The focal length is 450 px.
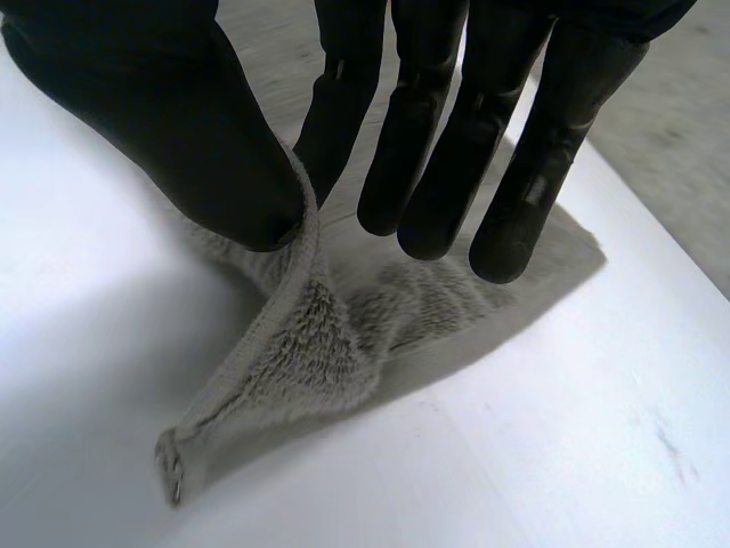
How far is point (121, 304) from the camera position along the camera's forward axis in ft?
0.513

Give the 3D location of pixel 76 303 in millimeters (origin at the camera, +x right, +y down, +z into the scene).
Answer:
(-95, 11, 149)

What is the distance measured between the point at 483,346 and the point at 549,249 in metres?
0.147

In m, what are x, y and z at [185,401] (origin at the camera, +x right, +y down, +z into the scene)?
(-0.059, 0.044, 0.150)

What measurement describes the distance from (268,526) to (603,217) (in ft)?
1.494

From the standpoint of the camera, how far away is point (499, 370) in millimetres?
240

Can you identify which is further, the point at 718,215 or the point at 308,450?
the point at 718,215

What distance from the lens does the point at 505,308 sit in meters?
0.273

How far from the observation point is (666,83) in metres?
0.559

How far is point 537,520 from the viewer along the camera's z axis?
198 mm

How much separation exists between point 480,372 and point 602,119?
0.538 meters

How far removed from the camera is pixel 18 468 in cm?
12.2

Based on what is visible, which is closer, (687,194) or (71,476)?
(71,476)

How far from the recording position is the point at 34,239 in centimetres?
15.3

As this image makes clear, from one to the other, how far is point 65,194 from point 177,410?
0.092 meters

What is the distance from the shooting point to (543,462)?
220mm

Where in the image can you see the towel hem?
(309, 341)

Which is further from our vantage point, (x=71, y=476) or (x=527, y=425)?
(x=527, y=425)
